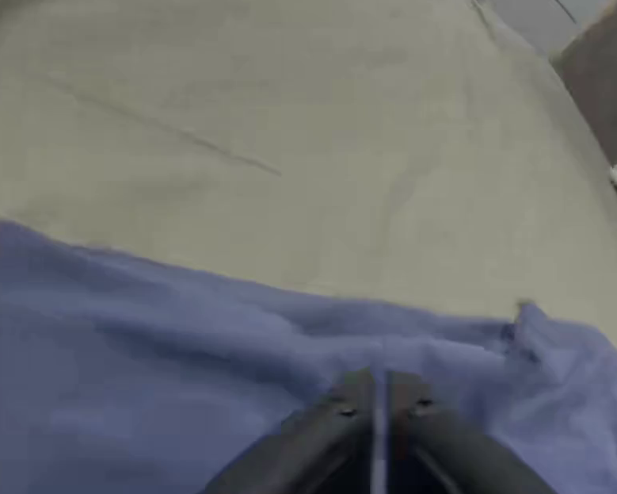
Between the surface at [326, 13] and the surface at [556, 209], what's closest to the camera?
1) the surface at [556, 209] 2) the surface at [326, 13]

2

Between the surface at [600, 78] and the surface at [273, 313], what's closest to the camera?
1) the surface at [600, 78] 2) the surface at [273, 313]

2

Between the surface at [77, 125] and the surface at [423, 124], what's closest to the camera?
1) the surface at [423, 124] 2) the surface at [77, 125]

2

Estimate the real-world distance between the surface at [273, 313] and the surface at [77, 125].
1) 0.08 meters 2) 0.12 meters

2

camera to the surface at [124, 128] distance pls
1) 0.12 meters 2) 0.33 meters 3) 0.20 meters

3

